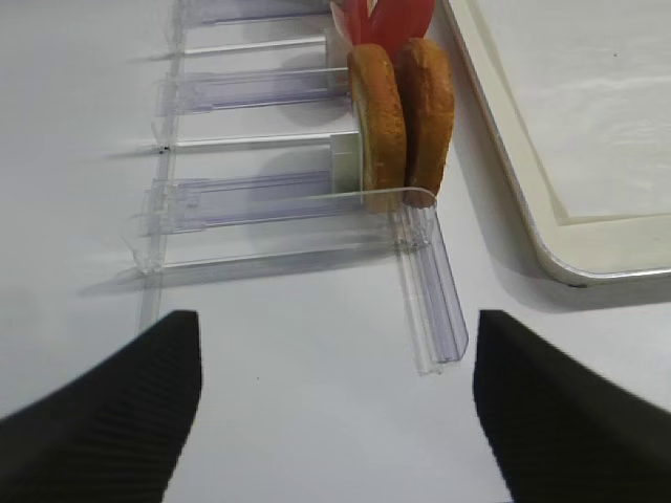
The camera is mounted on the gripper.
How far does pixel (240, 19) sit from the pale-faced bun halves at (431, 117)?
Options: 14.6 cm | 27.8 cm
27.8 cm
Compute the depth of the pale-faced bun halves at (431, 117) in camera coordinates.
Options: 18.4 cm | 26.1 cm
26.1 cm
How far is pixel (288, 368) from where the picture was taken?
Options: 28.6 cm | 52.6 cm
28.6 cm
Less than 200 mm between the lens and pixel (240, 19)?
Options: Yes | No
No
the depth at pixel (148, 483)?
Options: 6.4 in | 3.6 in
3.6 in
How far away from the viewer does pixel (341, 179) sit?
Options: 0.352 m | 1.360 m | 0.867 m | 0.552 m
0.352 m
